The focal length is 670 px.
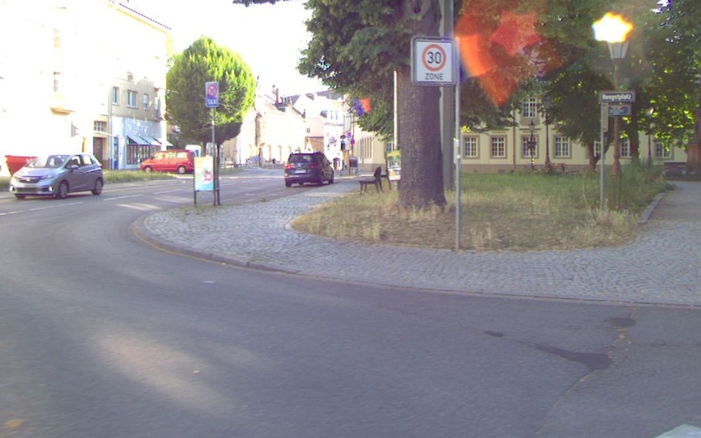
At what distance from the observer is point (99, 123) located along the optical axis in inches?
2129

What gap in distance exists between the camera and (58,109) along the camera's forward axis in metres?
46.8

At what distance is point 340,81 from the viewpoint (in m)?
24.6

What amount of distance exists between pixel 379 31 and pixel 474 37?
9.76m

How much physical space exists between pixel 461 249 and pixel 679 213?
7554 millimetres

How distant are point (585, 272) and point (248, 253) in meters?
4.30

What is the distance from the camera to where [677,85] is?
46.6m

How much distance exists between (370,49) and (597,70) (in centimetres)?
3602

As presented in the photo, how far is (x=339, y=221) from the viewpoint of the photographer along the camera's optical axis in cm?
1164

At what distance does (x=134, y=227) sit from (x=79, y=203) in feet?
20.1

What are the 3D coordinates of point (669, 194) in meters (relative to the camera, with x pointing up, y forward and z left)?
(0.72, 19.71, -8.48)

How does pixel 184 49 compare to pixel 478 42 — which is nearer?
pixel 478 42

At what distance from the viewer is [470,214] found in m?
11.6

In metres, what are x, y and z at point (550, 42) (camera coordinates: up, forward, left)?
(11.87, 48.40, -13.68)

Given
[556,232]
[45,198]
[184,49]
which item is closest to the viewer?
[556,232]

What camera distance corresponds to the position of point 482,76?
823 inches

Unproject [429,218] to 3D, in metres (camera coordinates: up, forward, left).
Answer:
(0.02, 11.33, -1.26)

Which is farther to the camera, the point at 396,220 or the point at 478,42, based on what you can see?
the point at 478,42

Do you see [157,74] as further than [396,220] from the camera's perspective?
Yes

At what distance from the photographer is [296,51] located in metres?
24.2

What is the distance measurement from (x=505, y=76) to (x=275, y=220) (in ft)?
35.4

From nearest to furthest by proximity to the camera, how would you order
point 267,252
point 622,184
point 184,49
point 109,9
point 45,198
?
point 267,252
point 622,184
point 45,198
point 109,9
point 184,49

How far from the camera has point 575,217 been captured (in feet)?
40.6
